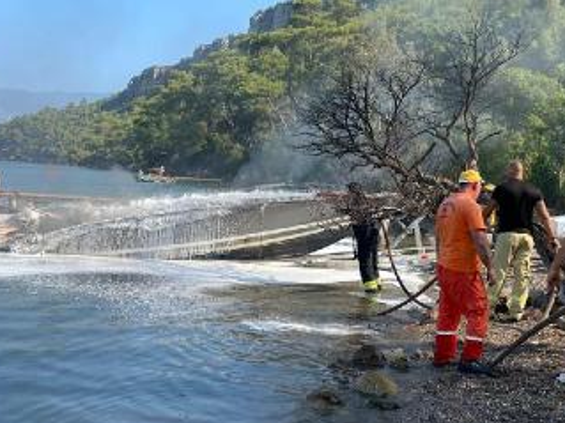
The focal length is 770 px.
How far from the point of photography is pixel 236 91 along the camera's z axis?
7658 centimetres

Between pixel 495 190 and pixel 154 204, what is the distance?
592 inches

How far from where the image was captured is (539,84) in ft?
108

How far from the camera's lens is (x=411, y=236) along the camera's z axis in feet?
71.1

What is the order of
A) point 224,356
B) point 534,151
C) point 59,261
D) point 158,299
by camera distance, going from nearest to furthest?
point 224,356 < point 158,299 < point 59,261 < point 534,151

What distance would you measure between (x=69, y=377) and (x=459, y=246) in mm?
4558

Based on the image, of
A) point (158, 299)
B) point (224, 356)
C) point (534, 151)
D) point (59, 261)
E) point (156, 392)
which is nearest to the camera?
point (156, 392)

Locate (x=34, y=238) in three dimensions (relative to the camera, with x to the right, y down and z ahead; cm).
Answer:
(-672, 72, 2051)

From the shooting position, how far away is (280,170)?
6311 cm

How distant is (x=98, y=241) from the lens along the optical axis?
20286 millimetres

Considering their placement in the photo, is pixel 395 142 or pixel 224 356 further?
pixel 395 142

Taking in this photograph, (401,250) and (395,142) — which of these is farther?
(401,250)

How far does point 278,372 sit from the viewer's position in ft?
28.0

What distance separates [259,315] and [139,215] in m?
10.2

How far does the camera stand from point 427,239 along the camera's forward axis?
22.4 metres

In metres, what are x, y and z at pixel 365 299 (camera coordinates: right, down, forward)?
(1.47, 1.57, 13.58)

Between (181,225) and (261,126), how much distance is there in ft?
178

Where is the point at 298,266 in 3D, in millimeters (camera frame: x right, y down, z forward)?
(376, 1319, 18344)

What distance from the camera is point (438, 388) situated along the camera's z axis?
25.1 feet

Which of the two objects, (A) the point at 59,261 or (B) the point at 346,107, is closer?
(B) the point at 346,107

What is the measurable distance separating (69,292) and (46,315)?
7.20 feet

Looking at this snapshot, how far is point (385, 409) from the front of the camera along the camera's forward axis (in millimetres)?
7021

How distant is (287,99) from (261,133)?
16.0 feet
